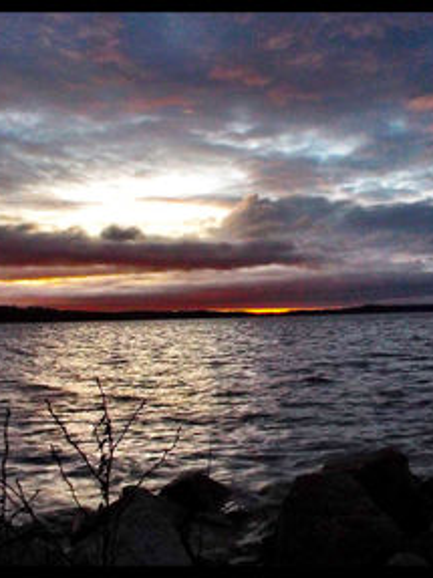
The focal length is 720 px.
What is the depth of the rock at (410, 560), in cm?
560.5
